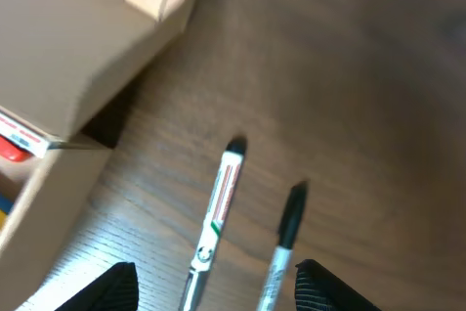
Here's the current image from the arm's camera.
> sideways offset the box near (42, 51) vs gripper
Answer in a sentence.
The side-to-side move that centers the gripper on the box near (42, 51) is 9.8 cm left.
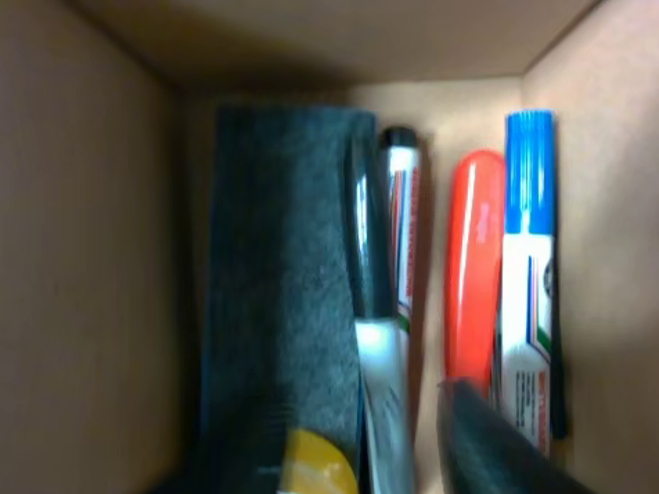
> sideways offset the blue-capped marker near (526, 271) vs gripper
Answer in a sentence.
The side-to-side move that centers the gripper on the blue-capped marker near (526, 271) is 5.1 cm right.
